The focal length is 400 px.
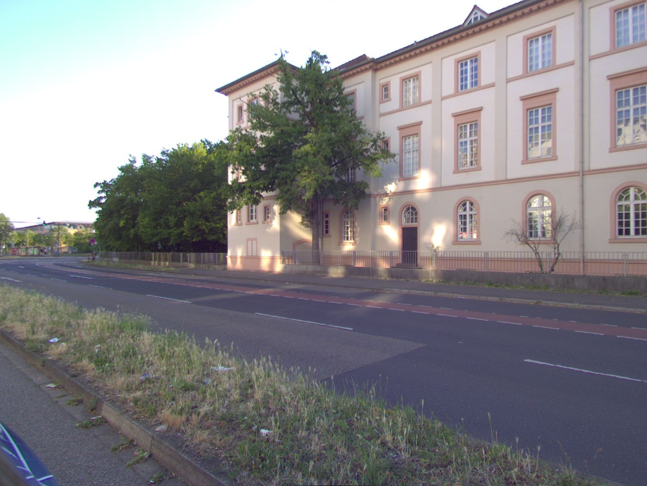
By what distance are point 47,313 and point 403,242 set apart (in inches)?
748

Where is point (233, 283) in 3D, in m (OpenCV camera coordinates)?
(-4.62, 2.00, 20.81)

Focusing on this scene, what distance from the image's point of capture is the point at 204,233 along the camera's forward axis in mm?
37160

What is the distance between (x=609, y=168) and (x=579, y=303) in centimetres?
861

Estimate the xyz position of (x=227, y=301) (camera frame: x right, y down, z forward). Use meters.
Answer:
(-2.89, 1.70, 12.24)

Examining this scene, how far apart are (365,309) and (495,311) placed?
3469mm

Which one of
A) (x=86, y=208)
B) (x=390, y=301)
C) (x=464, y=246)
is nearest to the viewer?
(x=390, y=301)

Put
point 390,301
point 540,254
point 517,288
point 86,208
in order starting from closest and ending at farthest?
point 390,301 → point 517,288 → point 540,254 → point 86,208

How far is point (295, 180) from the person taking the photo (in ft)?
70.7

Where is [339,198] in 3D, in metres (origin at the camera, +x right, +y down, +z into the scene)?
(0.91, -2.41, 22.59)

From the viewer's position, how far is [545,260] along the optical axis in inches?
723

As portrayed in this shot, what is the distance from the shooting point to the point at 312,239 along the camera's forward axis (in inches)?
1076

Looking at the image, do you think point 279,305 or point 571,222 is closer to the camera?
point 279,305

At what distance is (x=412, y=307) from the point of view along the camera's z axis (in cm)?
1125

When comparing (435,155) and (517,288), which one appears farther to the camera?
(435,155)

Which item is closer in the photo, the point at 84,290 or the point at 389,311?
the point at 389,311

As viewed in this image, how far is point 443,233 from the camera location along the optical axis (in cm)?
2208

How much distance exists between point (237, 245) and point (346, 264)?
25.9 ft

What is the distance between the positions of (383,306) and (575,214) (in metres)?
12.0

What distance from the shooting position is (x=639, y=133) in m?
16.4

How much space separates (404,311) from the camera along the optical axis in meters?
10.1

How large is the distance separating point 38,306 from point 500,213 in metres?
18.9

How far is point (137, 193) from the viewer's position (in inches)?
1654
